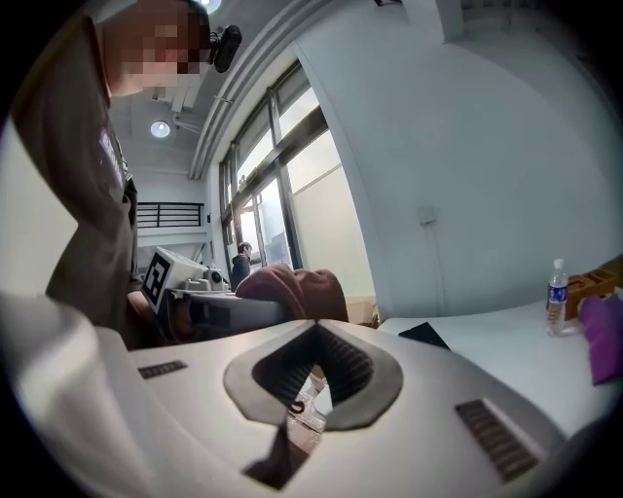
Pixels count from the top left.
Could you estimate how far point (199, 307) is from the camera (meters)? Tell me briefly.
The camera is separated from point (199, 307) by 0.116 meters.
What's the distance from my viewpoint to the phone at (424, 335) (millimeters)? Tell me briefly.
The distance from the camera to the phone at (424, 335) is 359 millimeters.
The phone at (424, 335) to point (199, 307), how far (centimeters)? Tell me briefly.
The direct distance between the phone at (424, 335) and point (199, 307) works out to 56.8 centimeters.
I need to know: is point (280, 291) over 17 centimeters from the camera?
No.
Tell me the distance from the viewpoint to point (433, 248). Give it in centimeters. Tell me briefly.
From the lens, point (433, 248) is about 61.1 centimeters away.
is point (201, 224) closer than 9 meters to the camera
Yes.
